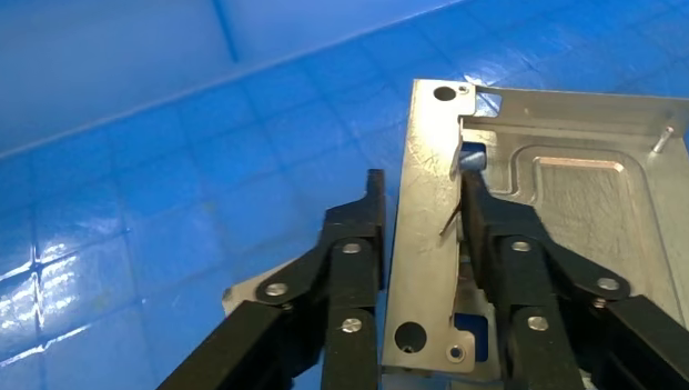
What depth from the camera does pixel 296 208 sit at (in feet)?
1.039

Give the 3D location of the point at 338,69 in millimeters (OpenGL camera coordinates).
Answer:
(-4, 105, -404)

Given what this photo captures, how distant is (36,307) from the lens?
0.297 meters

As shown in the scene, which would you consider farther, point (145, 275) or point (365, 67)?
point (365, 67)

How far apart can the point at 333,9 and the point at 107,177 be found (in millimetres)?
217

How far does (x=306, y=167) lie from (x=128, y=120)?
6.27 inches

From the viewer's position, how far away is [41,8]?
1.050ft

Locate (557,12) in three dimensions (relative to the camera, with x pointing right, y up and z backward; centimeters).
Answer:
(19.7, 16.8, -42.1)

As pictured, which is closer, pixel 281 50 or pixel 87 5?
pixel 87 5

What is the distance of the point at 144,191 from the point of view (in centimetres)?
34.4

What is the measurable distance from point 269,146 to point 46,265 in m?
0.156

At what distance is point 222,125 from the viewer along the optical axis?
0.377 m

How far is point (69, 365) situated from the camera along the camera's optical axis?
27.1cm

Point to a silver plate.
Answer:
[586, 191]

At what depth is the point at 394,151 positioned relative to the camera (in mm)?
338

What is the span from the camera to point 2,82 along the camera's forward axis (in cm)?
34.6

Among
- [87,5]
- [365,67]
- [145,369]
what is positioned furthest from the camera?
[365,67]

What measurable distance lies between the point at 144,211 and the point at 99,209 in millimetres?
33
